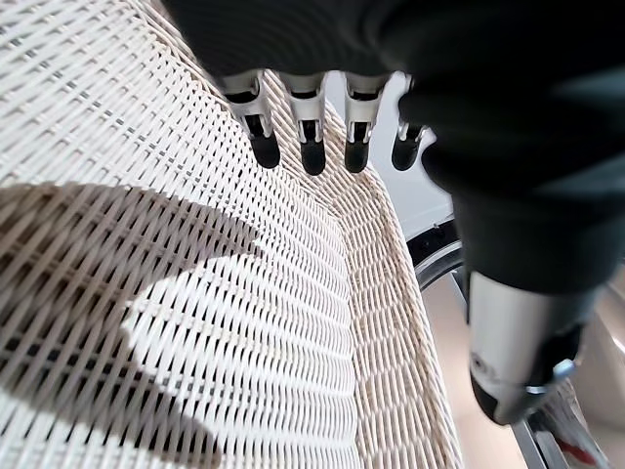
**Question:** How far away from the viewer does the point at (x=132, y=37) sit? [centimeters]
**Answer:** 17.5 cm.

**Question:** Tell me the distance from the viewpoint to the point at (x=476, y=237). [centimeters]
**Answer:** 6.0 cm.

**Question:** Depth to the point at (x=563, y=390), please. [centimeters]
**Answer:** 48.2 cm.

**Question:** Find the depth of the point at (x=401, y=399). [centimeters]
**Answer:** 21.5 cm.

